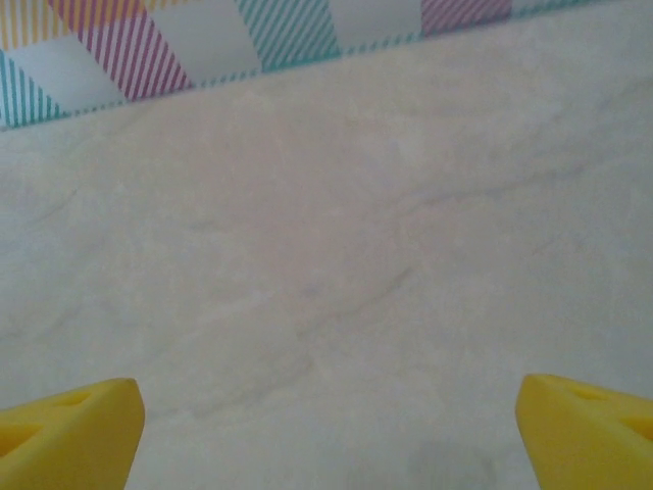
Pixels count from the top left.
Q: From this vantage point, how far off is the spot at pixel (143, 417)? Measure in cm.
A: roughly 9.7 centimeters
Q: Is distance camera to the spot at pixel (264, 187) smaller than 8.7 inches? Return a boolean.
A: false
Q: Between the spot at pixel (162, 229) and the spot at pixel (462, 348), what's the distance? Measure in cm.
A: roughly 26.9 centimeters
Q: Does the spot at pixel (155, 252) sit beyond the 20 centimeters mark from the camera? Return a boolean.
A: true
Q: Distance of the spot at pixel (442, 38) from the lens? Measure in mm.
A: roughly 393 millimeters
